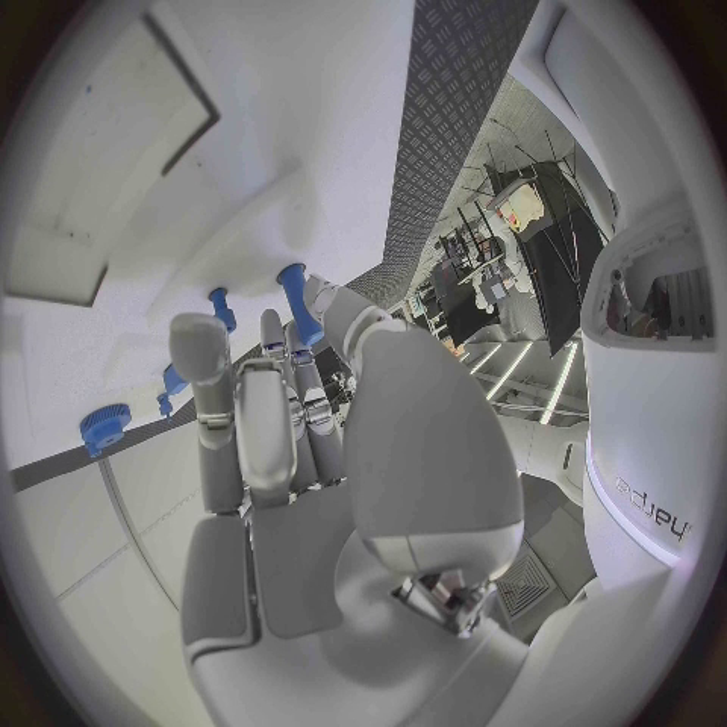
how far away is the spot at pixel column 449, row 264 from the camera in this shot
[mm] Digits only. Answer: 2335
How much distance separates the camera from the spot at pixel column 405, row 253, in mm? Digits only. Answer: 255
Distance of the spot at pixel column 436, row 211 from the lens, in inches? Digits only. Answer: 7.2
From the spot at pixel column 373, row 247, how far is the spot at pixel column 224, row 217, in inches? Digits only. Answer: 5.9
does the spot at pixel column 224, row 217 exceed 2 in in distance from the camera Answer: Yes.
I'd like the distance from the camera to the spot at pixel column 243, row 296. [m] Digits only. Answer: 0.126
